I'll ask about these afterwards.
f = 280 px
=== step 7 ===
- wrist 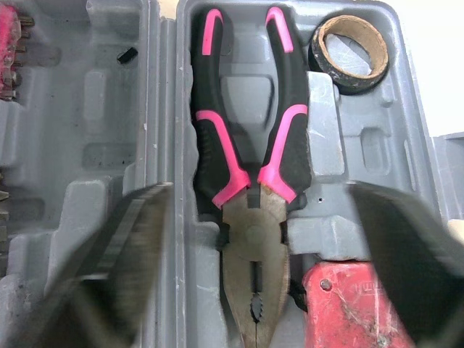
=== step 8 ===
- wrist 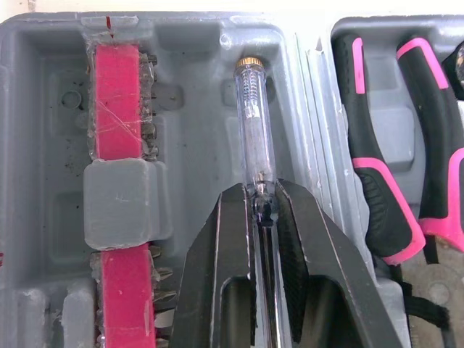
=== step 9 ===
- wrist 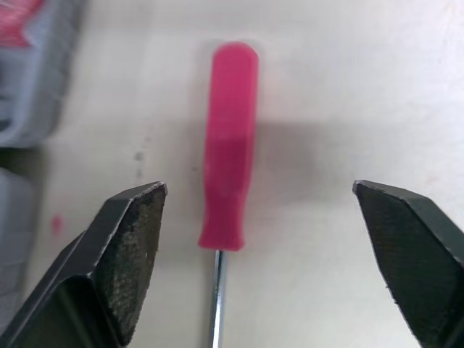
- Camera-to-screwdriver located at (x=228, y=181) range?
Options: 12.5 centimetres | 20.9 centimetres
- 12.5 centimetres
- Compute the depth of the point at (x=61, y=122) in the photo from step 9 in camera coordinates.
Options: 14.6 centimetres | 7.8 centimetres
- 14.6 centimetres
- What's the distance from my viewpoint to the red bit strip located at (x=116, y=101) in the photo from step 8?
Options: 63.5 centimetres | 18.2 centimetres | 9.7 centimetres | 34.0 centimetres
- 9.7 centimetres
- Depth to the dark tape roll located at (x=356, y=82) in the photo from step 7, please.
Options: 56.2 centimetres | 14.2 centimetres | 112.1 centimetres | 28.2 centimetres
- 14.2 centimetres
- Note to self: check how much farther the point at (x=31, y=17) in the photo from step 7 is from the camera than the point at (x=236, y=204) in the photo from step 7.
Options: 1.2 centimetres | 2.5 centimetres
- 2.5 centimetres
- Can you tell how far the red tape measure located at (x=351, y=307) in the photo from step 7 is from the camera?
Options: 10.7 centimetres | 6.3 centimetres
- 10.7 centimetres
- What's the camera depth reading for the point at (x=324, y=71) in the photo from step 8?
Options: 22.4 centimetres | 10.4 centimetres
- 10.4 centimetres
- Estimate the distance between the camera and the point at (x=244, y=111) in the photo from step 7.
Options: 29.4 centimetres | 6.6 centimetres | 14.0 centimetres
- 14.0 centimetres
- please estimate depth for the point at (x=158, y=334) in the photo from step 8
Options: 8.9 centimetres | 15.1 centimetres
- 8.9 centimetres
